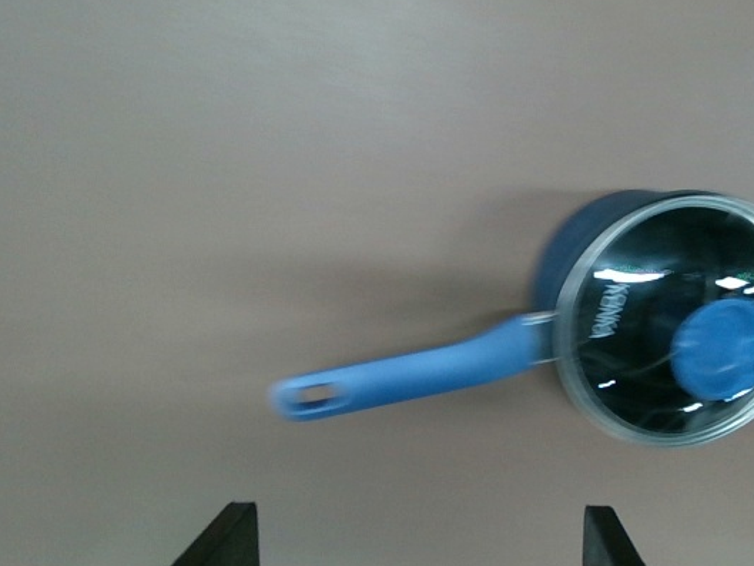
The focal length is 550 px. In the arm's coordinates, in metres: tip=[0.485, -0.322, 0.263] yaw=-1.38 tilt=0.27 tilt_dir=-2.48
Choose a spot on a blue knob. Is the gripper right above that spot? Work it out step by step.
Blue knob: pixel (724, 342)
Going straight down, the gripper lands at: (399, 278)
Gap right in the image ≈ 0.185 m
Gap up in the image ≈ -0.012 m
Image right, in the arm's axes = (cos(yaw), sin(yaw)) = (cos(-1.38), sin(-1.38)) = (0.190, -0.982)
Image up, in the arm's axes = (-sin(yaw), cos(yaw)) = (0.982, 0.190)
Move = gap right × image right + gap up × image up = 0.185 × (0.190, -0.982) + (-0.012) × (0.982, 0.190) = (0.023, -0.184) m
New position = tip + move = (0.485, -0.322) + (0.023, -0.184) = (0.508, -0.506) m
Distance to move = √(0.023² + (-0.184)²) = 0.185 m
Lined up (within 0.02 m)? 0.185 ≥ 0.02, so no
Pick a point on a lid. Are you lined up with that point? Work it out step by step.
Lid: pixel (686, 304)
Going straight down, the gripper lands at: (399, 278)
Gap right in the image ≈ 0.172 m
Gap up in the image ≈ 0.003 m
Image right, in the arm's axes = (cos(yaw), sin(yaw)) = (cos(-1.38), sin(-1.38)) = (0.190, -0.982)
Image up, in the arm's axes = (-sin(yaw), cos(yaw)) = (0.982, 0.190)
Move = gap right × image right + gap up × image up = 0.172 × (0.190, -0.982) + 0.003 × (0.982, 0.190) = (0.036, -0.168) m
New position = tip + move = (0.485, -0.322) + (0.036, -0.168) = (0.521, -0.490) m
Distance to move = √(0.036² + (-0.168)²) = 0.172 m
Lined up (within 0.02 m)? 0.172 ≥ 0.02, so no
